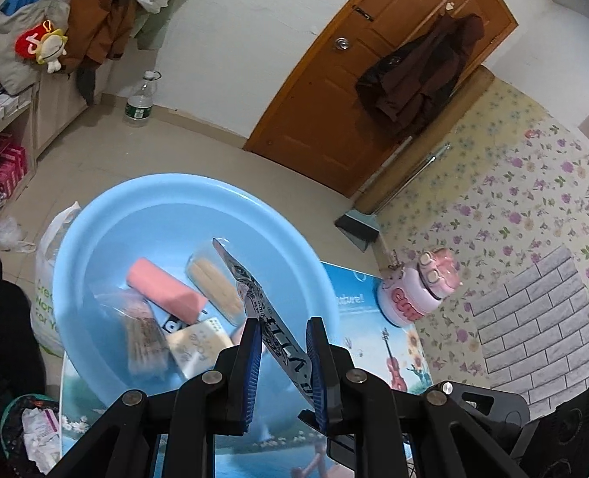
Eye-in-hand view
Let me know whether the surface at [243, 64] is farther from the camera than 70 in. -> No
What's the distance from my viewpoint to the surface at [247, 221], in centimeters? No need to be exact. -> Approximately 30 cm.
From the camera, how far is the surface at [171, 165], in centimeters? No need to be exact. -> Its depth is about 118 cm.
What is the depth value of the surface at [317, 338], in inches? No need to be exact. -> 4 in, roughly.
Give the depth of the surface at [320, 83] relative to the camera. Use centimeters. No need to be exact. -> Its depth is about 132 cm.
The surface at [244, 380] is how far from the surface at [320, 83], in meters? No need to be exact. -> approx 1.57 m
